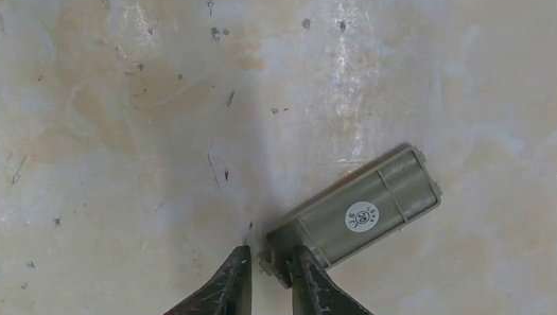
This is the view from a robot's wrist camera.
> For this image, is pixel 0,70 less than 10 in away from the camera? Return a boolean.
true
> depth of pixel 477,76
[inches] Reply in plain English.
Somewhere near 5.4 in.
> Pixel 328,118 vs pixel 225,283, which is nearer the lens? Reply in plain English.
Going with pixel 225,283.
> From the viewpoint of this shot, is pixel 299,92 under 4 in away? Return a boolean.
false
> At what distance from the camera does pixel 542,88 appear in inches? Reply in plain English.
Somewhere near 5.6 in.
> Along the viewing direction, how far away is pixel 373,165 in inches? Reply in plain English.
I'd estimate 5.7 in.
